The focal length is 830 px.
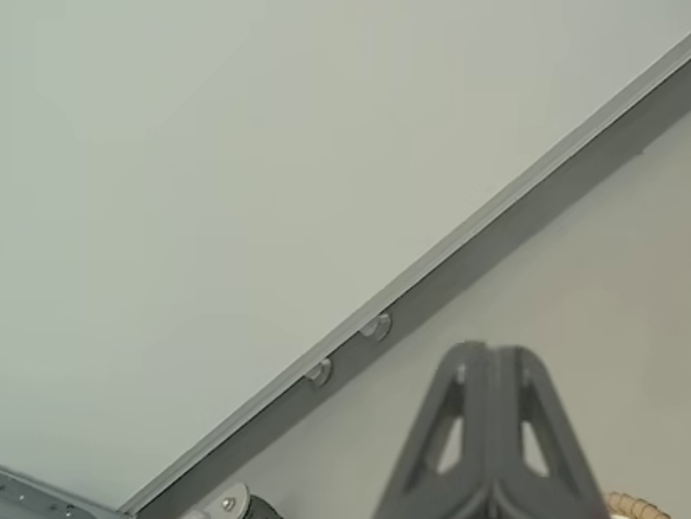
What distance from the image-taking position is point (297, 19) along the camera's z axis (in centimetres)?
65.6

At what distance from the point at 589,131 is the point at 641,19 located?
0.107 meters

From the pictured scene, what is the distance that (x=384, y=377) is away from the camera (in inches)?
34.63

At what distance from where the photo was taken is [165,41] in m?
0.662

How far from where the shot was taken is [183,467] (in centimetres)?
96.3

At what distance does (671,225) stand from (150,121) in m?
0.441

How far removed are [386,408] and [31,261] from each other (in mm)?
359

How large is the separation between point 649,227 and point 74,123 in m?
0.485

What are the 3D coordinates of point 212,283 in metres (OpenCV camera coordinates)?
(-0.122, 0.023, 0.803)

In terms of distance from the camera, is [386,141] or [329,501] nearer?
[386,141]

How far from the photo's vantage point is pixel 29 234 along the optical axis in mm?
759

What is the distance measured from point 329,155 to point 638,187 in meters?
0.282

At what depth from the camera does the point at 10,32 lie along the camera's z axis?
2.141 feet

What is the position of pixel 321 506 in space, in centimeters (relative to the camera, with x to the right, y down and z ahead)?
(-2.3, 25.2, 84.2)

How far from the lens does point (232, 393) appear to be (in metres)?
0.894

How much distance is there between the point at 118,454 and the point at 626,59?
2.191 ft

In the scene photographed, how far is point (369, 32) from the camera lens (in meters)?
0.665

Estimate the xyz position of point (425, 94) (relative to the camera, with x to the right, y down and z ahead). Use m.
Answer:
(0.069, -0.138, 0.699)

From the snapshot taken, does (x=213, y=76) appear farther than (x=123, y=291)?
No

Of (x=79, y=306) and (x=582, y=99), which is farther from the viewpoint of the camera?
(x=79, y=306)

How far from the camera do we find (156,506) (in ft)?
3.393
